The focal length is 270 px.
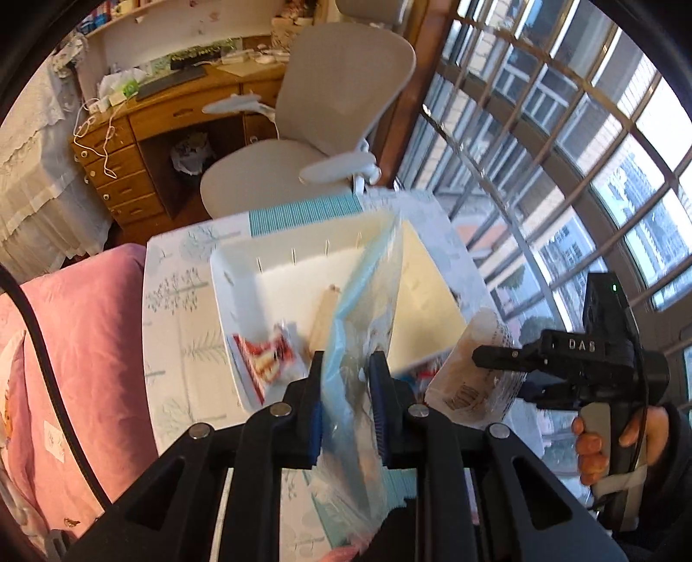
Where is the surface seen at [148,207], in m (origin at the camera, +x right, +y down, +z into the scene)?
(-1.002, -0.434, 1.049)

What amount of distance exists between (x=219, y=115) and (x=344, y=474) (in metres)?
1.156

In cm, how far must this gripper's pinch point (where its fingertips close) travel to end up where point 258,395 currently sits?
21.7

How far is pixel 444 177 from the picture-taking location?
75.5cm

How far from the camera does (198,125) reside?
3.759 ft

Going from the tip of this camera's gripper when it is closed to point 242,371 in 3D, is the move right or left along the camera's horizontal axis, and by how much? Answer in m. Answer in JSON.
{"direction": "left", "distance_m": 0.124}

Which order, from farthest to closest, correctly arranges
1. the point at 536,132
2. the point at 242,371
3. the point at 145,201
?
the point at 145,201 > the point at 536,132 > the point at 242,371

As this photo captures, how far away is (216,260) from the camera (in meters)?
0.358

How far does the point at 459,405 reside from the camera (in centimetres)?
18.7

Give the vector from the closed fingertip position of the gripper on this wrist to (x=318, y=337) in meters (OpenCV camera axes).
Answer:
(-0.039, 0.032, 0.259)

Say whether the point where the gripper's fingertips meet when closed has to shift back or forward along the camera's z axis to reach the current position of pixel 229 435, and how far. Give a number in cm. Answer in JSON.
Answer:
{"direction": "back", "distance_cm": 6.1}

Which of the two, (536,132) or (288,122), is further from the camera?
(288,122)

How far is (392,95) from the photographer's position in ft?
1.802

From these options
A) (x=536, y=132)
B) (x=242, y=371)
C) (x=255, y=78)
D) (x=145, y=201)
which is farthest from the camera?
(x=145, y=201)

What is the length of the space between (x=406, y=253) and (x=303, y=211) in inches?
8.74

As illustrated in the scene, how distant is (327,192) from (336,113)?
258 mm

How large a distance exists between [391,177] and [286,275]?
2.599 ft

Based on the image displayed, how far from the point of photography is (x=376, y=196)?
562 mm

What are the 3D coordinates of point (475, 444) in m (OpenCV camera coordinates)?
(0.039, 0.046, 0.064)

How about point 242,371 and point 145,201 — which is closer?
point 242,371

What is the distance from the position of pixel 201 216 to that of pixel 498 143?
53.55 inches

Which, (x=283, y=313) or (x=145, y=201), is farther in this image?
(x=145, y=201)

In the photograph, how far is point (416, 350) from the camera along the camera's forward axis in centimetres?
41.0

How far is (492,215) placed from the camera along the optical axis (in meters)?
0.584

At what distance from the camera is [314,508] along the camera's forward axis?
0.950 feet

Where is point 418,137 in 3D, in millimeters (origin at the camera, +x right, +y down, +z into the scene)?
(270, -561, 827)

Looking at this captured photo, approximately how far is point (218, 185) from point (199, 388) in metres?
0.688
